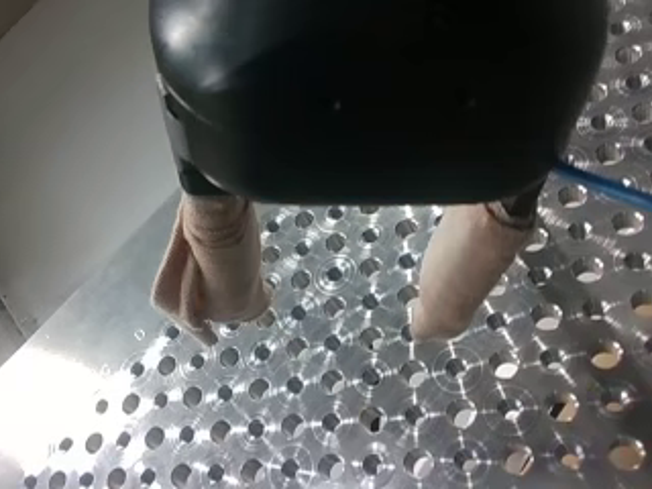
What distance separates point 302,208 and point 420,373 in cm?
8.9

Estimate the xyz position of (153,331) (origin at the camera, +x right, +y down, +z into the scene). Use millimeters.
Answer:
(-71, 36, 254)

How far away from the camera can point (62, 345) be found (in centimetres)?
27.0

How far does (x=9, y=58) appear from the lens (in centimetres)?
197.2

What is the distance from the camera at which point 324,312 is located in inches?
8.92

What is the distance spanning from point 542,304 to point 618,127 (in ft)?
0.231

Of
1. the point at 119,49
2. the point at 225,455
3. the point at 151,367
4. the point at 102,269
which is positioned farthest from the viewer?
the point at 119,49

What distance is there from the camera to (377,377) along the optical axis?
8.09 inches

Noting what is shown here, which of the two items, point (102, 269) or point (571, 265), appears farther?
point (102, 269)

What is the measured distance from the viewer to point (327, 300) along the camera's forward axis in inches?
9.01

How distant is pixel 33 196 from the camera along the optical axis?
1525 millimetres

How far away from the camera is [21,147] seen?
65.55 inches

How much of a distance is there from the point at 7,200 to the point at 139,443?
153.4cm

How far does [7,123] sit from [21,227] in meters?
0.448

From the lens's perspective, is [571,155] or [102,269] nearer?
[571,155]

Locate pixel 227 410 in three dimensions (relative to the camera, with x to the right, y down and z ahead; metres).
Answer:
(-0.036, 0.060, 0.222)

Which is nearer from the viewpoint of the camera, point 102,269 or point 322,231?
point 322,231

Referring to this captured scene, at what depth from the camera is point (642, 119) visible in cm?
21.7

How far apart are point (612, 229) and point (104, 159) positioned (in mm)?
1451

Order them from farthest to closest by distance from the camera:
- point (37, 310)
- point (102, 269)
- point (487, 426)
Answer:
point (37, 310) > point (102, 269) > point (487, 426)

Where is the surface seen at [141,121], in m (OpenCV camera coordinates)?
(-0.451, -0.302, 1.516)

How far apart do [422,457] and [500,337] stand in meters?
0.045

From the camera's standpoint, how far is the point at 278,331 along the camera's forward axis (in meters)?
0.230
